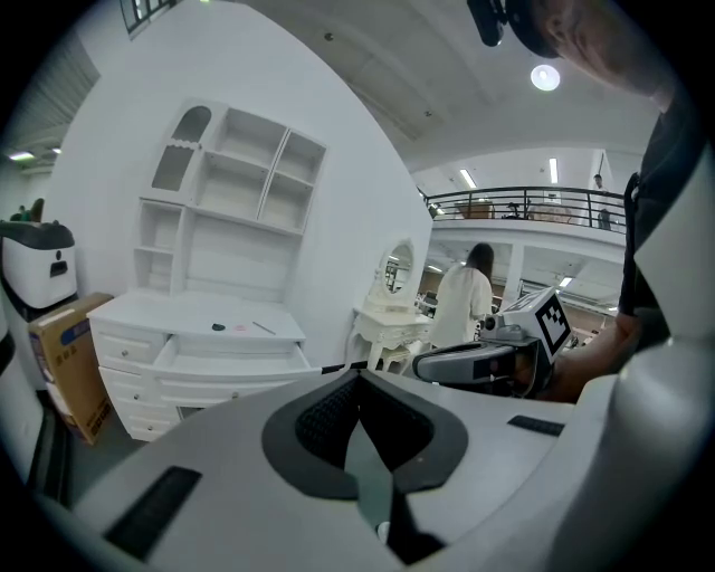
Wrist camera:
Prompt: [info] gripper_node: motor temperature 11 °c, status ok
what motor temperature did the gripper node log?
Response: 11 °c

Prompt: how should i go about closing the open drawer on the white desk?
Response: push it gently and evenly on its front until it's shut, keeping fingers clear of the gap.

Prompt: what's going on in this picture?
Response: a fisheye view from a gripper shows a white desk with shelves and an open drawer, a vanity table with a mirror, and a couple of people in a bright indoor space with a railed upper level.

Prompt: Find the distance between point x=212, y=296 and the desk at pixel x=201, y=325. I need it in metres. Leave out the unit.
Response: 0.45

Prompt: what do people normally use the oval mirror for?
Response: checking how they look

